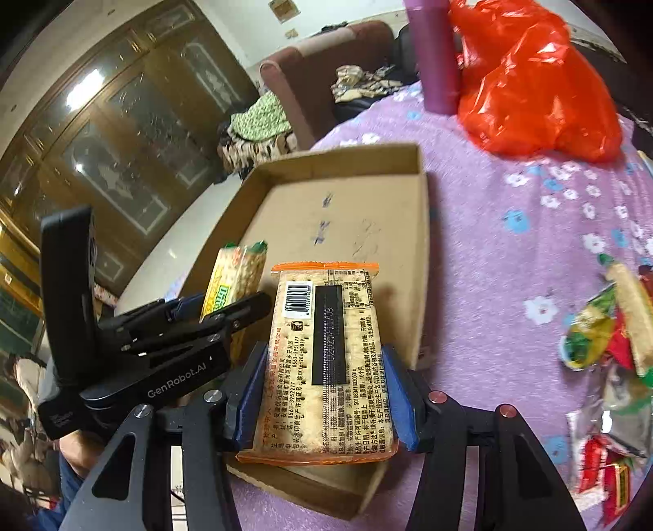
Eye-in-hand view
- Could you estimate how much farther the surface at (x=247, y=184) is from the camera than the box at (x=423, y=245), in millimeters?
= 120
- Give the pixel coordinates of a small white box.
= Not in view.
